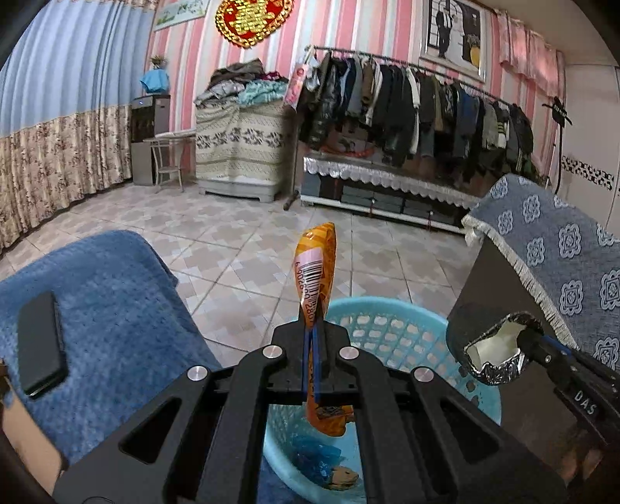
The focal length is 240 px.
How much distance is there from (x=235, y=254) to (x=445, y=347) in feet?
3.74

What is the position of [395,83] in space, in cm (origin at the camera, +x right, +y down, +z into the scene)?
(60.0, -114.6, 132.6)

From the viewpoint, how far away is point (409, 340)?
0.28 m

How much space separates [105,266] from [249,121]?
5.545ft

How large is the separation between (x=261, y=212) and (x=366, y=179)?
0.85 metres

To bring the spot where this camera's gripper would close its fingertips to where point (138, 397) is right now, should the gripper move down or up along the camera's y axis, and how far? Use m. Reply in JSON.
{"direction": "down", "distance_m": 0.088}

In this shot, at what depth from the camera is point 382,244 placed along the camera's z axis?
60.76 inches

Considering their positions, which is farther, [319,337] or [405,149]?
[405,149]

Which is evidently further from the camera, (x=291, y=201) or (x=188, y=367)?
(x=291, y=201)

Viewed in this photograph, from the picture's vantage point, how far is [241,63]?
1.53m

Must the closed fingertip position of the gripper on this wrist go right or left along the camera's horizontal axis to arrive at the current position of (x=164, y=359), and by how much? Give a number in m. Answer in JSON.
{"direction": "left", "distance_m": 0.132}

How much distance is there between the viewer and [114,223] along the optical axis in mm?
1350

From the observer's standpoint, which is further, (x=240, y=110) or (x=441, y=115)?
(x=240, y=110)

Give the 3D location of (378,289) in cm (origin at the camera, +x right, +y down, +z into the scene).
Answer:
(32.9, 20.9, 111.5)

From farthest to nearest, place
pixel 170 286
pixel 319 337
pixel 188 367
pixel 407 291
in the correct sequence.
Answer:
pixel 407 291, pixel 170 286, pixel 188 367, pixel 319 337

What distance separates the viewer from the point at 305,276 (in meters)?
0.11

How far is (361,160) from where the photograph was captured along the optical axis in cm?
196.3

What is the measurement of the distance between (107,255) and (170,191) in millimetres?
2100

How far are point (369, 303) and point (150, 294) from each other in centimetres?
26.6

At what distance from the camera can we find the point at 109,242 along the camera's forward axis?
11.17 inches

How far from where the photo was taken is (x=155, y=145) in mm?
1942

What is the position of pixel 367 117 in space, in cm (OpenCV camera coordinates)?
(40.0, -88.7, 144.8)

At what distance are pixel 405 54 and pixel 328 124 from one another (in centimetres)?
116.3

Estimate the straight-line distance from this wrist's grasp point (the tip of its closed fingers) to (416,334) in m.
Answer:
0.21

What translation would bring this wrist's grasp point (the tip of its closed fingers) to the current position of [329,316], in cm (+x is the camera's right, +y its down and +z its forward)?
(2.2, 4.2, 12.7)

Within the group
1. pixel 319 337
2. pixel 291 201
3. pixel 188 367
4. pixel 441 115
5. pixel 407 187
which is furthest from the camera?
pixel 291 201

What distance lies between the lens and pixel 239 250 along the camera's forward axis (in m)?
1.26
